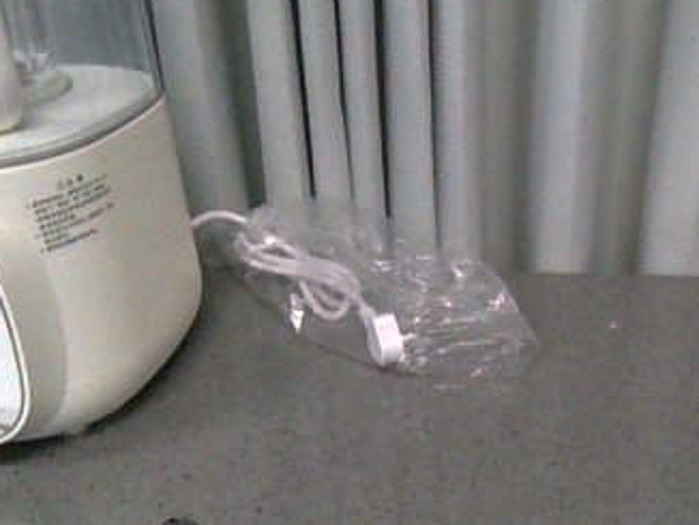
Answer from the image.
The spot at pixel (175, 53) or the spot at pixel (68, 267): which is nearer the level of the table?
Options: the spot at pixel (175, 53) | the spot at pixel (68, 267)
the spot at pixel (68, 267)
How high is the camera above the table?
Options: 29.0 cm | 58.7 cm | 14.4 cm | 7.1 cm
29.0 cm
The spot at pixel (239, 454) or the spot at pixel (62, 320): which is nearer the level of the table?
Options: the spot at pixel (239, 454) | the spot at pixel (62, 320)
the spot at pixel (239, 454)
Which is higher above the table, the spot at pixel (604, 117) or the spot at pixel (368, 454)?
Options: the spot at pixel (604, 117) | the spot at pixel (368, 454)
the spot at pixel (604, 117)
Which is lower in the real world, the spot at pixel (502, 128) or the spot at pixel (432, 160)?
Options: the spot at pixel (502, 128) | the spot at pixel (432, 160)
the spot at pixel (432, 160)
